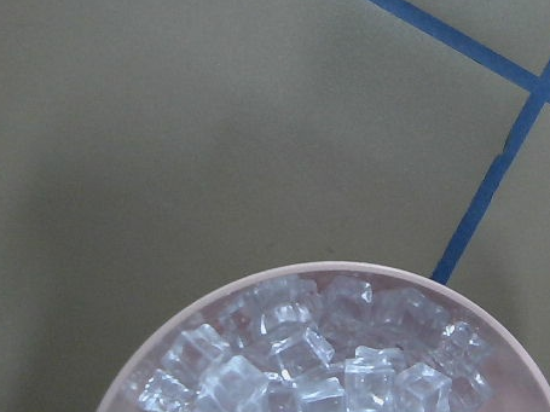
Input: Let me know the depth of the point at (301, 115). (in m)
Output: 0.311
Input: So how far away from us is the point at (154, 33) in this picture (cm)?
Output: 30.7
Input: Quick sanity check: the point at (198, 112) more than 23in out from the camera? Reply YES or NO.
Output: NO.
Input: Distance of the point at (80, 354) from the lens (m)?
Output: 0.316
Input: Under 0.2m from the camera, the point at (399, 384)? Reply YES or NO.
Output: NO.
